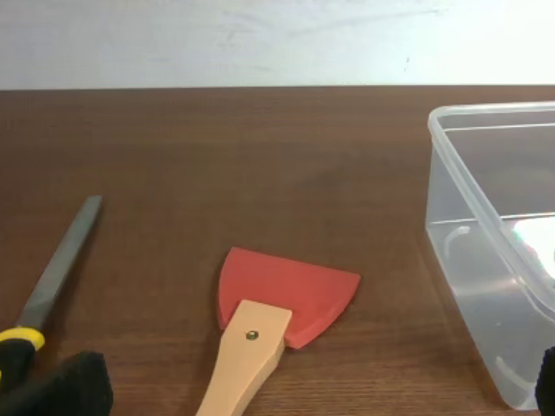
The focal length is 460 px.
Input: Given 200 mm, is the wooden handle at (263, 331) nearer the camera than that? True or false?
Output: false
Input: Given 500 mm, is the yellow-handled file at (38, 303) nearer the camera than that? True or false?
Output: true
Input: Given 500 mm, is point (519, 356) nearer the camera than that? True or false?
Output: true
